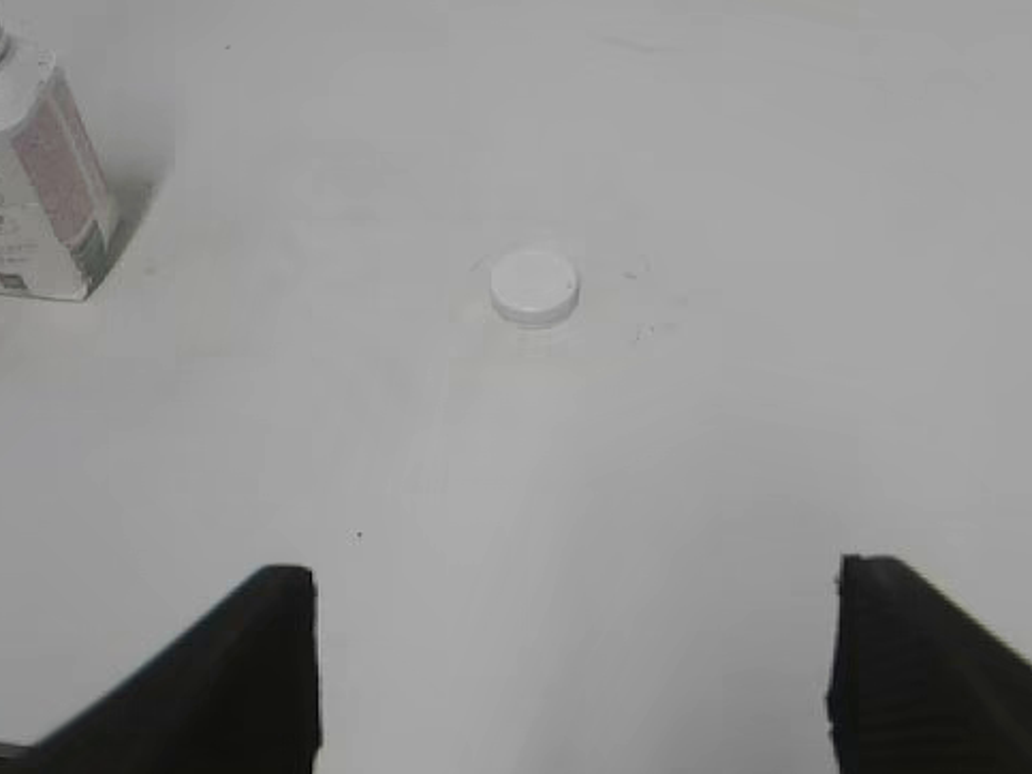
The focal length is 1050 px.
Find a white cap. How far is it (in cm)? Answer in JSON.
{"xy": [535, 283], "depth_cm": 46.6}
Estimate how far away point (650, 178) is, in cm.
51.9
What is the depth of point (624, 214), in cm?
50.4
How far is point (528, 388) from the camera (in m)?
0.440
